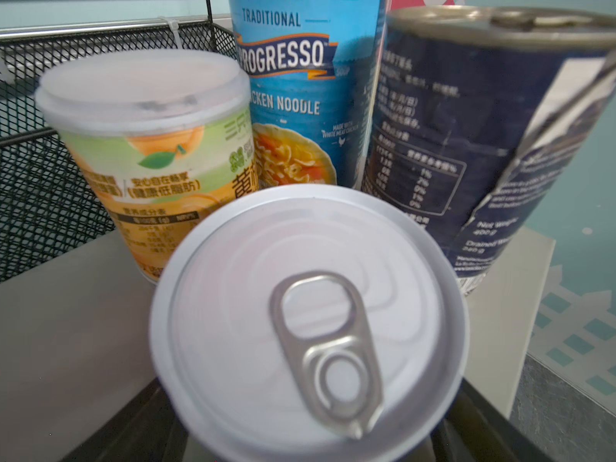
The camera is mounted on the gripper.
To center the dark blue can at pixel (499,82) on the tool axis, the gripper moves 0.052m to the right and 0.088m up.
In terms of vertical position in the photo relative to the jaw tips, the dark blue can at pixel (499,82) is further up.
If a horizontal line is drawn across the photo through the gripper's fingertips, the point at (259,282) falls above it.
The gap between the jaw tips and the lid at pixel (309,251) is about 0.049m.
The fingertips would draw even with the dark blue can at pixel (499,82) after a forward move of 0.015m.
